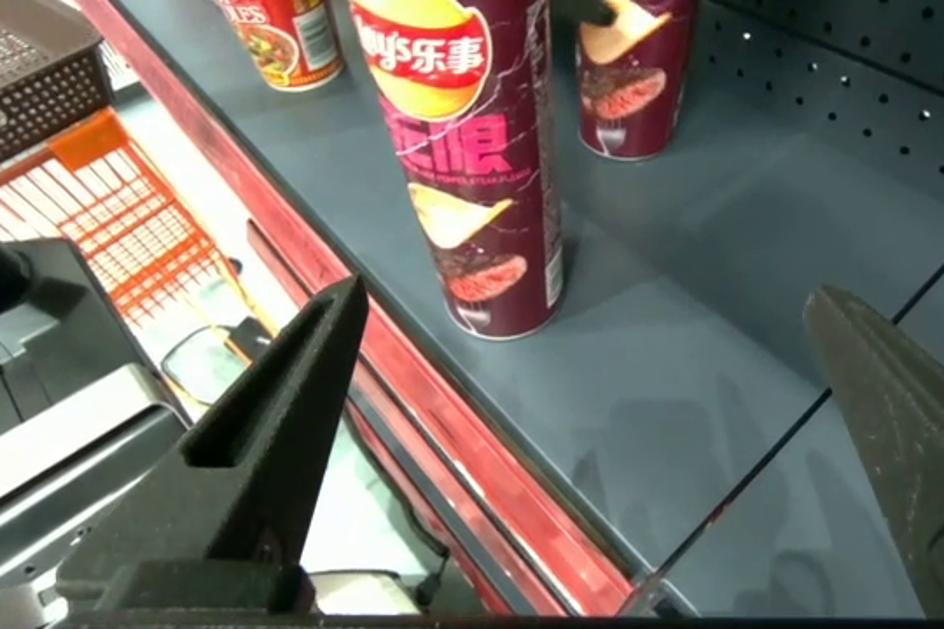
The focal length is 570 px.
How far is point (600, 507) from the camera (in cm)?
25.6
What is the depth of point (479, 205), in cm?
22.8
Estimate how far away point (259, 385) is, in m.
0.090
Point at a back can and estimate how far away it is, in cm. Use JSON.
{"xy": [631, 79], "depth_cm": 33.8}
